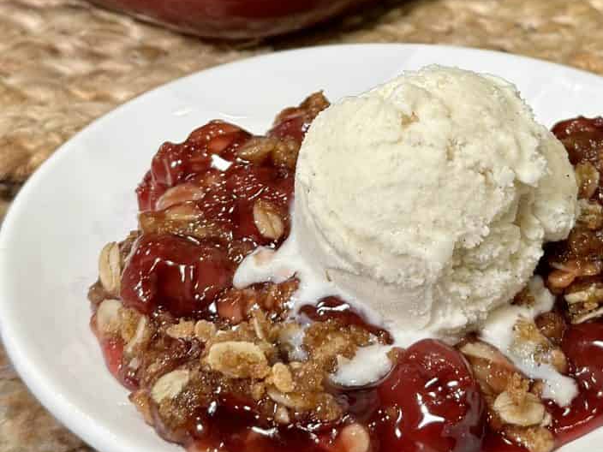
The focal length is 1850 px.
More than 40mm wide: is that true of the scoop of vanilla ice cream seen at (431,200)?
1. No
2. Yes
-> 2. Yes
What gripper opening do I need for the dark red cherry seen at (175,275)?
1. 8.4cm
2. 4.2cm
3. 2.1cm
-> 3. 2.1cm
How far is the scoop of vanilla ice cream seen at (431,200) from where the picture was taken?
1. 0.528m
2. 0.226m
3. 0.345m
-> 3. 0.345m
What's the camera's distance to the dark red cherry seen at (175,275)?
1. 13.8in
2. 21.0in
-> 1. 13.8in
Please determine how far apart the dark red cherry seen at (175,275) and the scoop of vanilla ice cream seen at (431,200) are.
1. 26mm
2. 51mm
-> 2. 51mm
